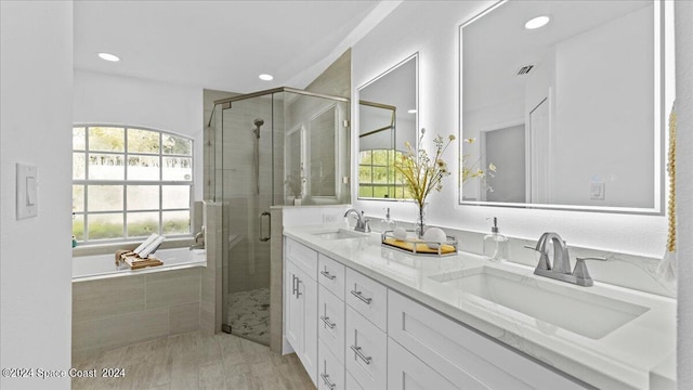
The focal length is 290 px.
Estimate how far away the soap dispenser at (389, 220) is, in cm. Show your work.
Edges: (388, 207), (388, 230)
Actual size ≈ 15.4 cm
Apparent size = 230 - 207 = 23 px
Distance = focal length × actual size / apparent size = 290 × 15.4 / 23 = 194.2 cm
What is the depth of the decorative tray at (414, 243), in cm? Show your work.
Edges: (380, 240), (457, 247)
Actual size ≈ 36.6 cm
Apparent size = √((457 - 380)² + (247 - 240)²) = 77 px
Distance = focal length × actual size / apparent size = 290 × 36.6 / 77 = 137.8 cm
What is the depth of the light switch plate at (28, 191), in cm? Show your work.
Edges: (26, 163), (26, 219)
Actual size ≈ 11.6 cm
Apparent size = 219 - 163 = 56 px
Distance = focal length × actual size / apparent size = 290 × 11.6 / 56 = 60.1 cm
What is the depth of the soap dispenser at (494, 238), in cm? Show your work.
Edges: (496, 216), (488, 258)
Actual size ≈ 17.9 cm
Apparent size = √((496 - 488)² + (258 - 216)²) = 43 px
Distance = focal length × actual size / apparent size = 290 × 17.9 / 43 = 120.7 cm
